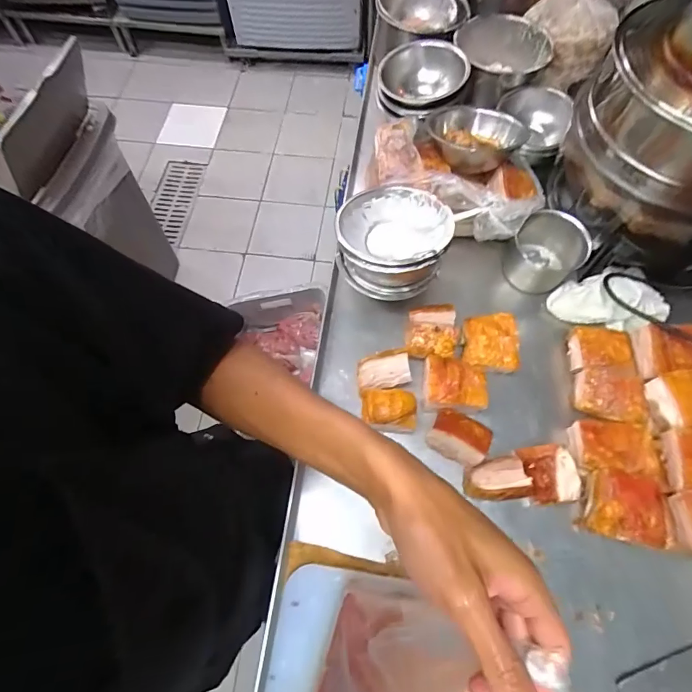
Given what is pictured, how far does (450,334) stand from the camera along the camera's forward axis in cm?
63.7

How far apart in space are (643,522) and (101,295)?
654 millimetres

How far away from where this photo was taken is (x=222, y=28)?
2.165m

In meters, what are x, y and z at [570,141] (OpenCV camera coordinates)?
(0.379, -0.346, 0.698)

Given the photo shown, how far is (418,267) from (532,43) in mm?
672

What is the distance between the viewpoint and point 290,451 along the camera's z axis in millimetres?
314

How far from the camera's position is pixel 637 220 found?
630mm

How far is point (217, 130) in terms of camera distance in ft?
6.975

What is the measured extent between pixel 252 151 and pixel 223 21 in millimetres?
709

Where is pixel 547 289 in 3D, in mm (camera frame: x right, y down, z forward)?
(346, -98, 710)

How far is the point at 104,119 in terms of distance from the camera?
119.2cm

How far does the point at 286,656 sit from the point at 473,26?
3.841 ft

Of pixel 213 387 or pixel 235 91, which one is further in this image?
pixel 235 91

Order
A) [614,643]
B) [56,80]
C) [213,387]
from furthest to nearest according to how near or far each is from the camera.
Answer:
[56,80] > [614,643] > [213,387]

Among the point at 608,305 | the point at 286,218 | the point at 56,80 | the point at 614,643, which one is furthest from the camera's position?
the point at 286,218

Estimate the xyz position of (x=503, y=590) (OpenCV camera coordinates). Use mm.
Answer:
(82, 126, 214)

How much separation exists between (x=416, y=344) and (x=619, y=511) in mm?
345

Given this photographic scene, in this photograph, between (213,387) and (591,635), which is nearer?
(213,387)

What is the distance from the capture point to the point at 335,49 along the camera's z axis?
7.097 feet

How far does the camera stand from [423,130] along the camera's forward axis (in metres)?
0.777

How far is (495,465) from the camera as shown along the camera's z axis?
0.580 meters

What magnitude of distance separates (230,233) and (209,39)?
1.207 metres
